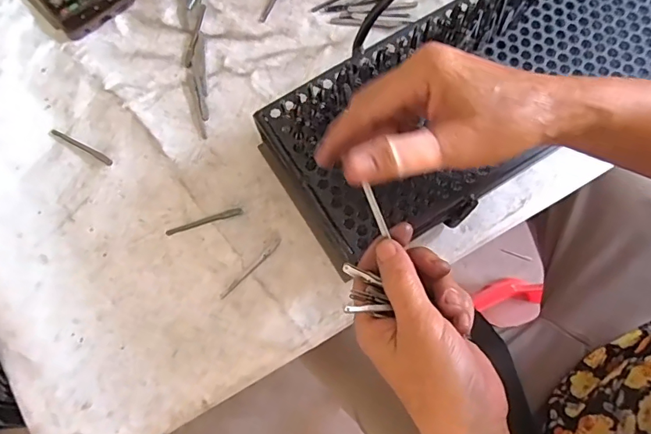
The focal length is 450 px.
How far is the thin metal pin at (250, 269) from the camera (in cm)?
37.7
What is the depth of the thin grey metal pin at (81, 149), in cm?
41.1
